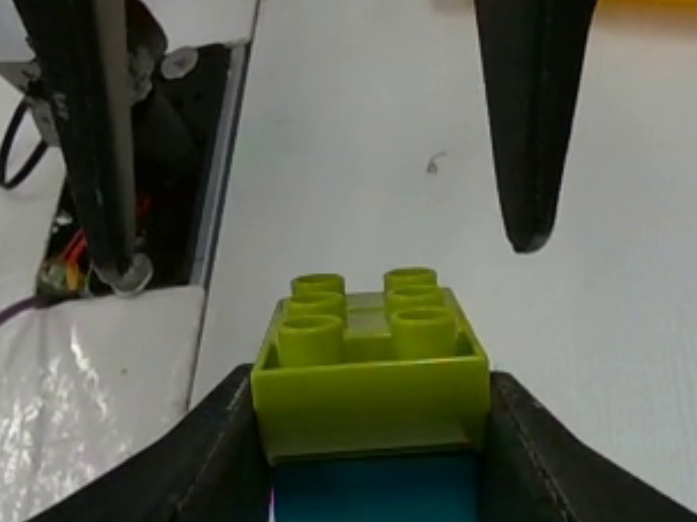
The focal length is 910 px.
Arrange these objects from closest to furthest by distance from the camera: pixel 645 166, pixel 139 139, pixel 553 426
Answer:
pixel 553 426, pixel 645 166, pixel 139 139

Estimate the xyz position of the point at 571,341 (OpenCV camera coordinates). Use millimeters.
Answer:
(111, 40, 447)

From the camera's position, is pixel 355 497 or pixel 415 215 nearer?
pixel 355 497

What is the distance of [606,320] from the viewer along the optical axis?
44.6cm

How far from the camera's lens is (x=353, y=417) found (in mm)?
122

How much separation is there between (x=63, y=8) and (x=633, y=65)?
17.44 inches

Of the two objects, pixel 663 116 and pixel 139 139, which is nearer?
pixel 663 116

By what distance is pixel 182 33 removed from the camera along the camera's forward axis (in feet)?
2.23

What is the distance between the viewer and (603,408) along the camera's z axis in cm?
42.4

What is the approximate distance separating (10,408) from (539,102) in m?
0.48

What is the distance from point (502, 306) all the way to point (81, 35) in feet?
1.18

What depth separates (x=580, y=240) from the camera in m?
0.47

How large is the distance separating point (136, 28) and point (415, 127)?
6.79 inches

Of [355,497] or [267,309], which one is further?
[267,309]

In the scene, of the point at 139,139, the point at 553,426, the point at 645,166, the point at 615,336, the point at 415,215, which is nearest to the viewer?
the point at 553,426

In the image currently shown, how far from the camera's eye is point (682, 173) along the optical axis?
47.2cm

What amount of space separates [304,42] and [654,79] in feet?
0.80

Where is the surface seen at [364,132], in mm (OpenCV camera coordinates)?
(10, -80, 568)

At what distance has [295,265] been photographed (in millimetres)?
534

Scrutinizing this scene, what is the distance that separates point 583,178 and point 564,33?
360mm

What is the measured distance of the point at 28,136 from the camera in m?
0.68

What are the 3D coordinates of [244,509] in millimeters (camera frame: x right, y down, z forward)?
(-13, 32, 118)

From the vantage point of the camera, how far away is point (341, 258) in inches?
20.64
